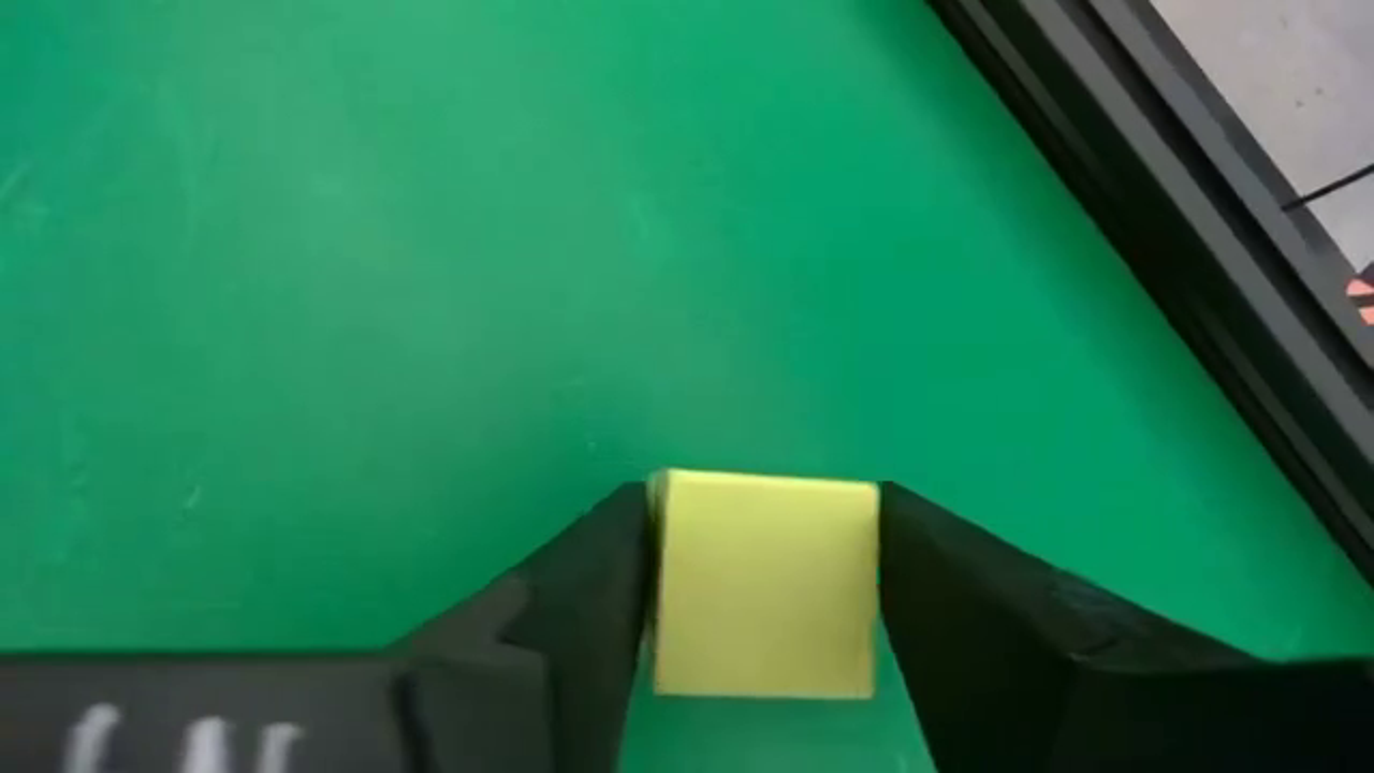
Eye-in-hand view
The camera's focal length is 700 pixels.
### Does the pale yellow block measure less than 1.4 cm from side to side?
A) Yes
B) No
B)

